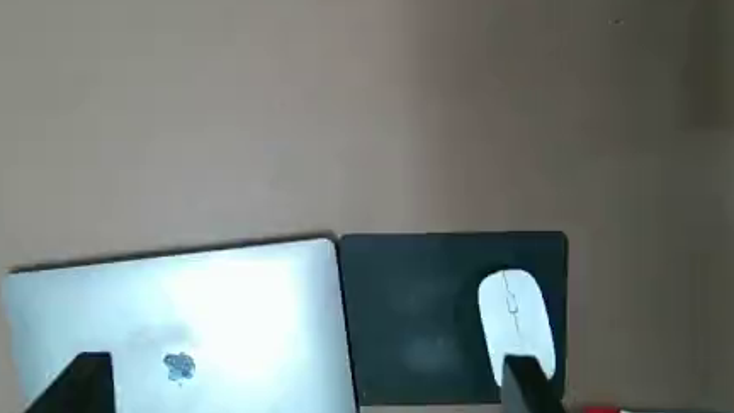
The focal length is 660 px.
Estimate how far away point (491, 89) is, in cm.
57.9
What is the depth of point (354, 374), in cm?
60.9
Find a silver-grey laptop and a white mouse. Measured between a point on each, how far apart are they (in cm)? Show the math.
Silver-grey laptop: at (226, 344), depth ≈ 59.9 cm
White mouse: at (508, 294), depth ≈ 57.9 cm
Offset across the image ≈ 25.6 cm
Depth offset = 59.9 - 57.9 = 2.0 cm
Distance = √(offset across the image² + depth offset²) = √(25.6² + 2.0²) = 25.7 cm
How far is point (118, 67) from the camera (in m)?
0.579
